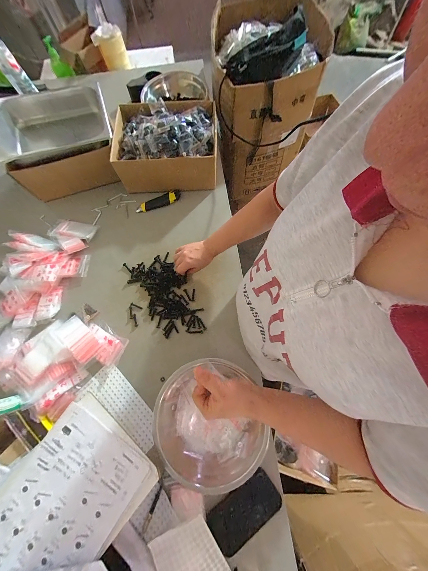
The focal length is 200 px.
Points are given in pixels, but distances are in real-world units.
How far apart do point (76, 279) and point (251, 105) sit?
2.601ft

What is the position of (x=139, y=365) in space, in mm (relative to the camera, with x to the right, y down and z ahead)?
(-197, 210, 523)

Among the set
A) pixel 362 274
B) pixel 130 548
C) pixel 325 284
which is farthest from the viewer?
pixel 130 548

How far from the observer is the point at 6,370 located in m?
0.521

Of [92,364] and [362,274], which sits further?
[92,364]

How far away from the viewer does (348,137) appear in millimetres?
215

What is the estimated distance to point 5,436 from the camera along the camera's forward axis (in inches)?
18.56

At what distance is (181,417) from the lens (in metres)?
0.488

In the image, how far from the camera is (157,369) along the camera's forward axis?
1.741ft

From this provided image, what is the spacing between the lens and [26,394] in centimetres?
49.8

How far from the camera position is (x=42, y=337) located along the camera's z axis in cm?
55.1

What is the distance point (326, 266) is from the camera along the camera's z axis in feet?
0.767

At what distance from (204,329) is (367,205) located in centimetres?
46.4

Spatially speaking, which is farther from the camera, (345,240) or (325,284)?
(325,284)

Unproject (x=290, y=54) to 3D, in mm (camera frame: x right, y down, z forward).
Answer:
(241, -728, 629)

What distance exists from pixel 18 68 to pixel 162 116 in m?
0.735

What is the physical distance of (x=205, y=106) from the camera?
641 millimetres

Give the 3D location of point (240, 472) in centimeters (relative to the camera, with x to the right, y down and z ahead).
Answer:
(5.6, 39.5, 42.0)

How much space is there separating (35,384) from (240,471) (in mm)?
542

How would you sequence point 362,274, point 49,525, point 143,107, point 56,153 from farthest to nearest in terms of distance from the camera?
point 143,107 → point 56,153 → point 49,525 → point 362,274

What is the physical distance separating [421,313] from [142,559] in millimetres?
658

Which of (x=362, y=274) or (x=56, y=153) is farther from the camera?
(x=56, y=153)

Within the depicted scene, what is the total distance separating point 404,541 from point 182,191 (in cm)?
113.0
